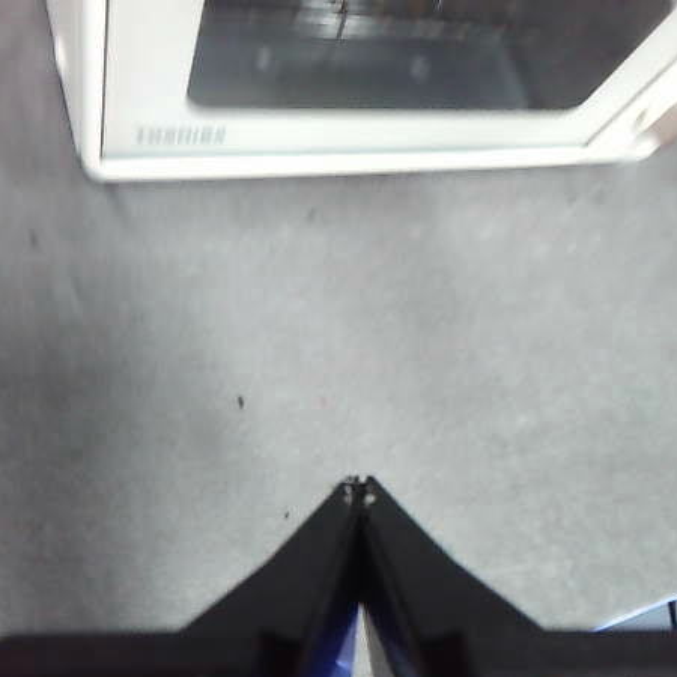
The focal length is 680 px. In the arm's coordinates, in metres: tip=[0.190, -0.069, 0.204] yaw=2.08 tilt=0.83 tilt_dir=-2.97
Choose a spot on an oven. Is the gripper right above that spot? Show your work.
Oven: pixel (378, 134)
Where the gripper would land: (209, 606)
Gap right in the picture ≈ 0.061 m
Gap up in the picture ≈ 0.227 m
Picture right, in the arm's axes = (cos(yaw), sin(yaw)) = (cos(2.08), sin(2.08)) = (-0.487, 0.873)
Picture up, in the arm's axes = (-sin(yaw), cos(yaw)) = (-0.873, -0.487)
Move = gap right × picture right + gap up × picture up = 0.061 × (-0.487, 0.873) + 0.227 × (-0.873, -0.487) = (-0.228, -0.057) m
New position = tip + move = (0.190, -0.069) + (-0.228, -0.057) = (-0.038, -0.126) m
Length of the move = √((-0.228)² + (-0.057)²) = 0.235 m
Lined up (within 0.02 m)? 0.235 ≥ 0.02, so no
